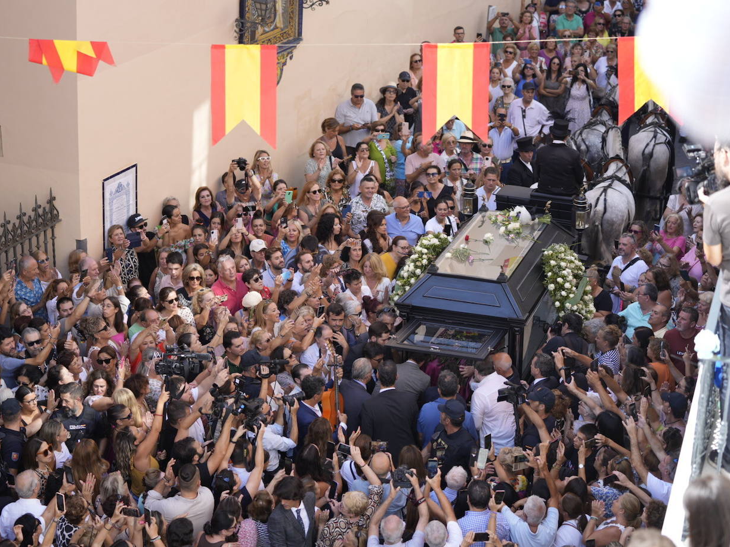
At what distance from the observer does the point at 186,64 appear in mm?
22239

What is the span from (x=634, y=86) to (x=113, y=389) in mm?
4639

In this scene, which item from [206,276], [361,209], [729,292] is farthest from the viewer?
[361,209]

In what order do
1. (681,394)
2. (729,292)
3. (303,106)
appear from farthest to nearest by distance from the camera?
(303,106)
(681,394)
(729,292)

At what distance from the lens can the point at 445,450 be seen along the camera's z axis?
45.1 ft

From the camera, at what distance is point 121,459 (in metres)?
12.9

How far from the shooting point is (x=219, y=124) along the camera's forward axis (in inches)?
624

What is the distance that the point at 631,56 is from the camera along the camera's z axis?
16.3 meters

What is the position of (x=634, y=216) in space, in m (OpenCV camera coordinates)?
(2.98, -0.63, 23.77)

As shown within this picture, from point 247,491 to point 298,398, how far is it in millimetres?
1654

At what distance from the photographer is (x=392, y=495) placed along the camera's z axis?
12.2 m

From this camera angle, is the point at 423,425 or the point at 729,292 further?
the point at 423,425

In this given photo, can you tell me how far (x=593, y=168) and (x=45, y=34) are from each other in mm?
9527

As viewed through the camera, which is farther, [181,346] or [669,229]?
[669,229]

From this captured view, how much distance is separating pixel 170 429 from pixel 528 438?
2277 mm

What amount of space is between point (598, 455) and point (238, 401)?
92.6 inches

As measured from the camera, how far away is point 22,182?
2004 centimetres

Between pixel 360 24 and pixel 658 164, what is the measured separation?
593cm

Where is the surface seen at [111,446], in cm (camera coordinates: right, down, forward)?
(-162, 110, 1367)

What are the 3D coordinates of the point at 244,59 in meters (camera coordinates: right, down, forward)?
(-0.90, -1.59, 15.92)

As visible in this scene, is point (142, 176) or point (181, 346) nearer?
point (181, 346)

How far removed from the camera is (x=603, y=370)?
1458cm

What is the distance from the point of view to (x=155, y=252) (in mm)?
19911
